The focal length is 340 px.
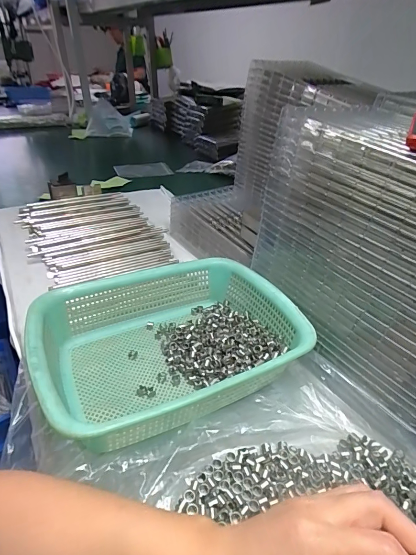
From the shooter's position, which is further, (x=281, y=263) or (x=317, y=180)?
(x=281, y=263)

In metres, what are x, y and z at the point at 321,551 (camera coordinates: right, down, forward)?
(0.061, 0.147, 0.181)

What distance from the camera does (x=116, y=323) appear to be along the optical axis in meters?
0.474

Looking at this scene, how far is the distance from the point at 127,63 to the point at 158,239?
4.411 feet

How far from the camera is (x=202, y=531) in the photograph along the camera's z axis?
227 mm

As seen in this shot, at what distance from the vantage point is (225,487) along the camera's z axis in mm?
310

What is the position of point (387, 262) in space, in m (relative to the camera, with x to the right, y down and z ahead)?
(0.171, -0.014, 0.323)

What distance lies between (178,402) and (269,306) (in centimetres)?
21.0

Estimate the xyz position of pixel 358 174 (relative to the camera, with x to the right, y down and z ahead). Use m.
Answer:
(0.144, -0.099, 0.324)

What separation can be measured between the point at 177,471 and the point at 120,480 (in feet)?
0.174

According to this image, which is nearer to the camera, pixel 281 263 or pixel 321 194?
pixel 321 194

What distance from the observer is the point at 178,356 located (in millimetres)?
428

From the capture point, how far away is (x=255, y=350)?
426mm

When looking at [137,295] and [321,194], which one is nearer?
[321,194]

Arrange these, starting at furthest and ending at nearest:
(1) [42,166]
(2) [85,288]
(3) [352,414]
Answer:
(1) [42,166] → (2) [85,288] → (3) [352,414]

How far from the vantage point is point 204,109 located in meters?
1.274

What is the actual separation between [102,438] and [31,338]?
0.406 ft

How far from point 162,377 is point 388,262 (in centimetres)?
27.9

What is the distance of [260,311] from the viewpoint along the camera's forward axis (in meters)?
0.474

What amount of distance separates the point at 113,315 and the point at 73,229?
0.984ft

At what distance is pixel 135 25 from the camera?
1.429 metres

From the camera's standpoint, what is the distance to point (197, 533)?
0.225m

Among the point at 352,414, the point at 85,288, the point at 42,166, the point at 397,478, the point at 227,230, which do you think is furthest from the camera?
the point at 42,166
